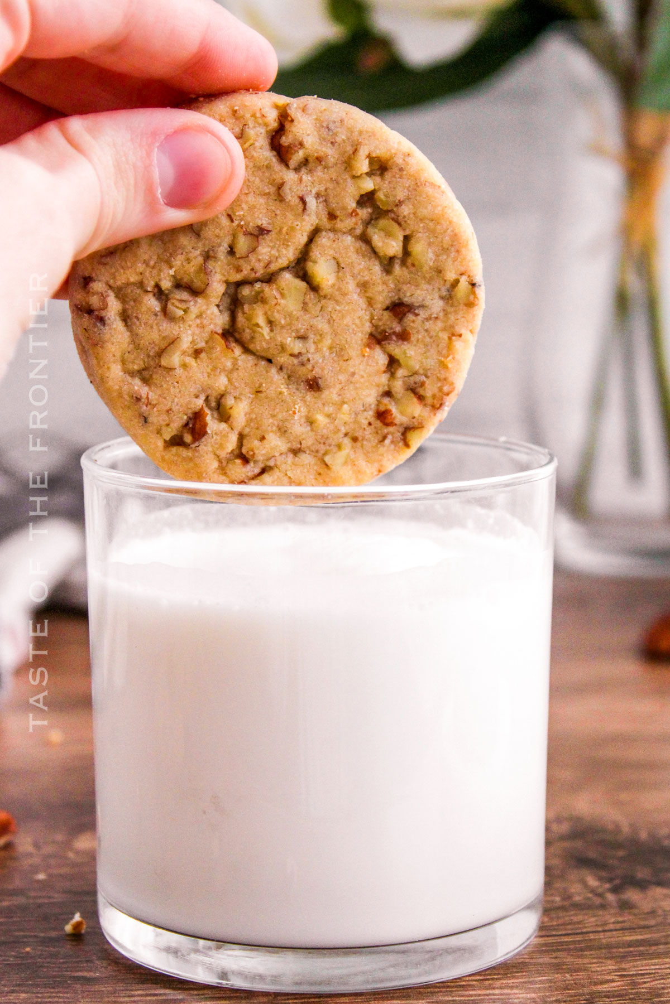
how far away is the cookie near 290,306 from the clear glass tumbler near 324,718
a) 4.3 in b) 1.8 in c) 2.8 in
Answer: c)
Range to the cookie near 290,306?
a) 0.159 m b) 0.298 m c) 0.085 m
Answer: b)
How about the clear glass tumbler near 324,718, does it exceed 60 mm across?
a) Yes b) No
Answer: a)
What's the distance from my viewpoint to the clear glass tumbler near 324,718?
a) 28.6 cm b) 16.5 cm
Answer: a)
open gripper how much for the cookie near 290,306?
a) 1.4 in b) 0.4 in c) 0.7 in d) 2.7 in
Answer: d)
